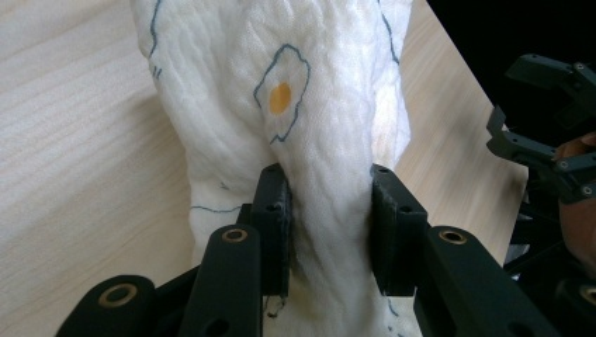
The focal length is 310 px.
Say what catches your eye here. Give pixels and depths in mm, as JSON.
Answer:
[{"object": "cloth", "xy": [281, 106], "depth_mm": 92}]

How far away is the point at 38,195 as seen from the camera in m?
0.127

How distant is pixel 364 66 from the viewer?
0.285 ft

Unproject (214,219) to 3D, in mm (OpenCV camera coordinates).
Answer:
(-33, 20, 120)

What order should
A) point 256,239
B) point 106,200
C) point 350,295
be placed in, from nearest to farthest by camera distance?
point 256,239 → point 350,295 → point 106,200

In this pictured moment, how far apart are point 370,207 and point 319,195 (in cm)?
1.6

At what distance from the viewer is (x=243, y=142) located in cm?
10.8

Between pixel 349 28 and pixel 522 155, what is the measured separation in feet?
0.706

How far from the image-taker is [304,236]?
8.8 centimetres

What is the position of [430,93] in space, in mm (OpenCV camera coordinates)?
(131, -74, 300)

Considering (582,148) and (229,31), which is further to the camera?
(582,148)

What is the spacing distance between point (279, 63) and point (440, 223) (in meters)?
0.228

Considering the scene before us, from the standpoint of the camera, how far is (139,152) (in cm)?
15.0

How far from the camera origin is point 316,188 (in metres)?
0.085

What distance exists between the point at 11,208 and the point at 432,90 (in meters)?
0.321

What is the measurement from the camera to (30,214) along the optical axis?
0.124 metres

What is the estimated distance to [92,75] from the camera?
0.146 m

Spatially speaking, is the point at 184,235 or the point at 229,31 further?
the point at 184,235
